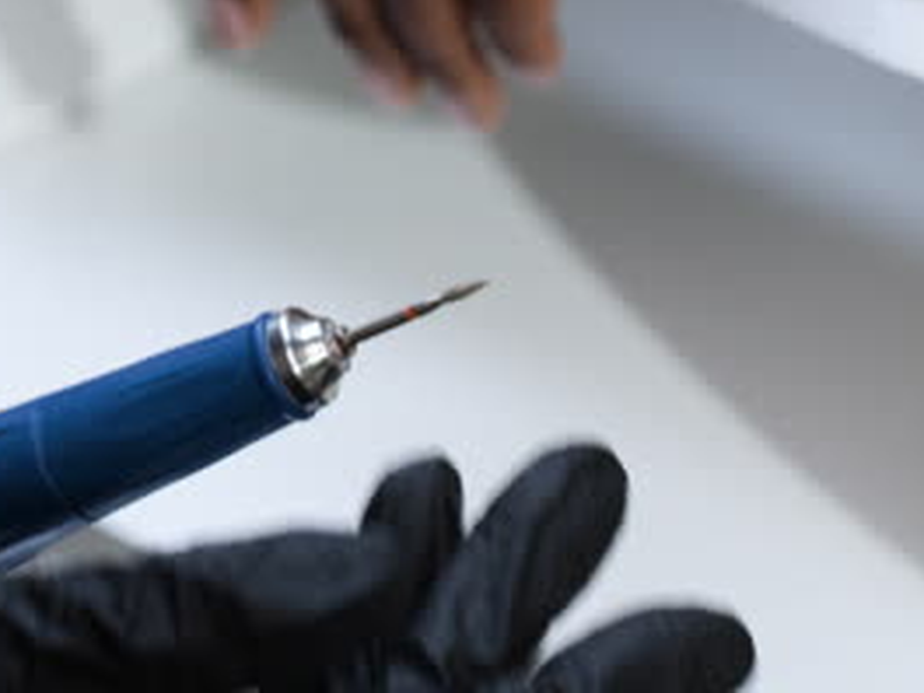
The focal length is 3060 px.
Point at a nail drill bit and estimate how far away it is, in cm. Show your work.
Pixel: (411, 313)
Edge pixels: (348, 341), (488, 285)
Size in pixels = sqrt((488 - 348)^2 + (341 - 285)^2) = 151 px
Real size ≈ 3.1 cm
Depth = focal length * real size / size in pixels = 3060 * 3.1 / 151 = 62.8 cm
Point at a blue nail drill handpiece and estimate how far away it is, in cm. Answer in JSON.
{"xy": [54, 460], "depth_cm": 63.8}
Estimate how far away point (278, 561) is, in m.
0.628
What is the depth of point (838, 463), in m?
0.882
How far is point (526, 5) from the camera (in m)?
0.848
